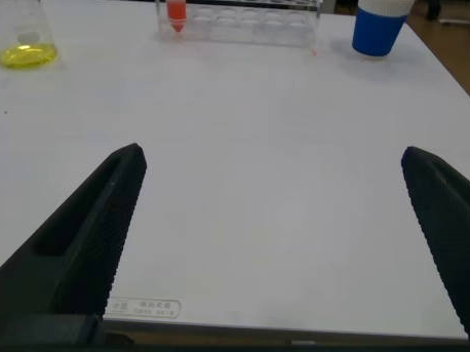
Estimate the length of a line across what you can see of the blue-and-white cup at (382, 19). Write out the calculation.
Actual span: about 6.4 cm
Endpoints: (356, 16), (403, 22)
Apparent span = sqrt((403 - 356)^2 + (22 - 16)^2) = 47 px
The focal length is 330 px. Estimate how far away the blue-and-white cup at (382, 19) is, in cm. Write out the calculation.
Distance from the camera = focal length * actual span / apparent span = 330 * 6.4 / 47 = 44.9 cm
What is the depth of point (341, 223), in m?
0.280
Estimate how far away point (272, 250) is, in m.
0.256
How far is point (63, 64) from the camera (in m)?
0.445
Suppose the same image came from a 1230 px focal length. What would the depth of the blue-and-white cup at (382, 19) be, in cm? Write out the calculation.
Distance from the camera = focal length * actual span / apparent span = 1230 * 6.4 / 47 = 167.5 cm
